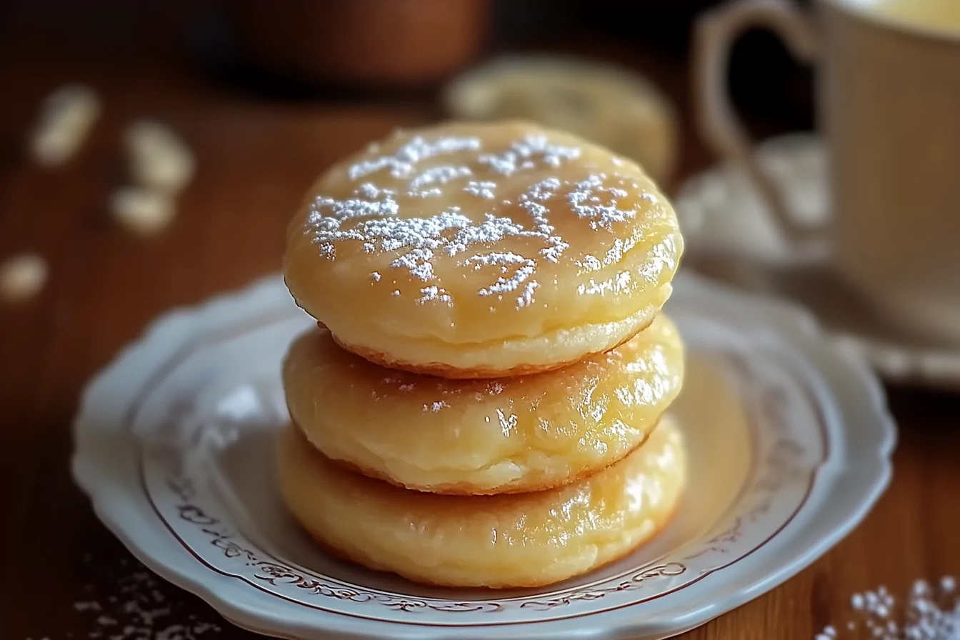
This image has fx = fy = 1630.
What is the depth value of the top cookie near (483, 249)?
Answer:
12.5 in
I'm trying to figure out if the blurred cookie in background near (573, 103) or the stack of cookies near (483, 357) is closer to the camera. Which?
Answer:
the stack of cookies
At what distance from the camera does the spot at (311, 223) appear?
Answer:
13.0 in
So how far away from us is the spot at (780, 437) in this picture?
Answer:
14.1 in
depth from camera for the spot at (664, 222)
Answer:
12.9 in
Kindly provide the distance between the top cookie near (483, 249) and the blurred cookie in background near (573, 103).
Answer:
9.9 in
The spot at (178, 391) — depth?
Answer:
14.7 in
